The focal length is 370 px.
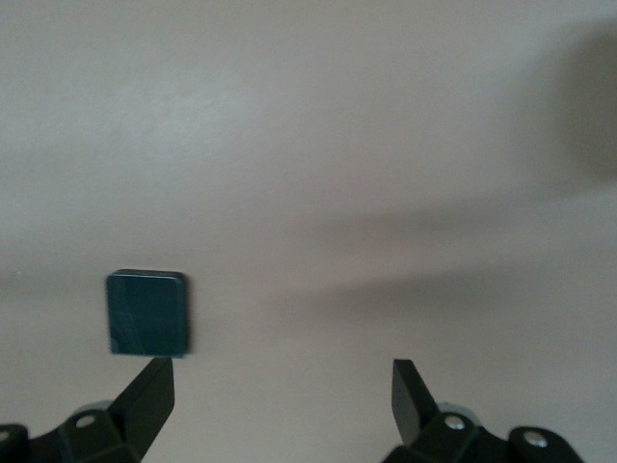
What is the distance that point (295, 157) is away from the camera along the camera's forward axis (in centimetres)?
33.5

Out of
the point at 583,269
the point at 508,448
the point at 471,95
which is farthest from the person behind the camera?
the point at 583,269

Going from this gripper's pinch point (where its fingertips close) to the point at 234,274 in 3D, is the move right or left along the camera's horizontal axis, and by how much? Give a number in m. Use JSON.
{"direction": "left", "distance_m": 0.062}

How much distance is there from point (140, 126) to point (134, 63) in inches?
2.13

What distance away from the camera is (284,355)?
37.1cm

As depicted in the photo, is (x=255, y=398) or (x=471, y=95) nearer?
(x=471, y=95)

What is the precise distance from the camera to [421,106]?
324mm

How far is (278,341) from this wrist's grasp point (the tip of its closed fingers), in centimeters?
21.2

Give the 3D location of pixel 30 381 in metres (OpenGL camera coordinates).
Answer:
(-0.291, -0.154, -0.383)

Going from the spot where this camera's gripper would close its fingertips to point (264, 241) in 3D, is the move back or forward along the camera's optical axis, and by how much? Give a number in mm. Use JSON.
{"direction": "forward", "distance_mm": 186}

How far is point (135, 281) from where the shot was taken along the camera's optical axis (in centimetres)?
34.6

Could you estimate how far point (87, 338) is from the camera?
14.66 inches

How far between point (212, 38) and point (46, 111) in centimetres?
16.5

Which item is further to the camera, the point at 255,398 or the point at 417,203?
the point at 255,398

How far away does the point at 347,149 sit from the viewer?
33.2 cm

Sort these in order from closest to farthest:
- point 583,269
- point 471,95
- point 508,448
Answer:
point 508,448 → point 471,95 → point 583,269

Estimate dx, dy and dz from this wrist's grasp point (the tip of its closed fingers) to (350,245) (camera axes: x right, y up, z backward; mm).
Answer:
(48, 48, -185)

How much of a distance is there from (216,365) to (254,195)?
0.579 ft

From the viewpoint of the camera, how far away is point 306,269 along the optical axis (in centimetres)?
35.4

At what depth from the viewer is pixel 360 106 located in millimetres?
325

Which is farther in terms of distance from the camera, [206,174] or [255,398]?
[255,398]

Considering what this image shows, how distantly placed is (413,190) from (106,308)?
309 mm

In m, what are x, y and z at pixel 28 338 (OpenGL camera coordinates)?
(-0.286, -0.106, -0.374)

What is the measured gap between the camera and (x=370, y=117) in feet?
1.072

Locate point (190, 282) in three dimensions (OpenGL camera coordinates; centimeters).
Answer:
(-11.6, -4.7, -35.9)

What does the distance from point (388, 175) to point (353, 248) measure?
7.4cm

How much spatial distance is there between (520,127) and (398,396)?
0.286 meters
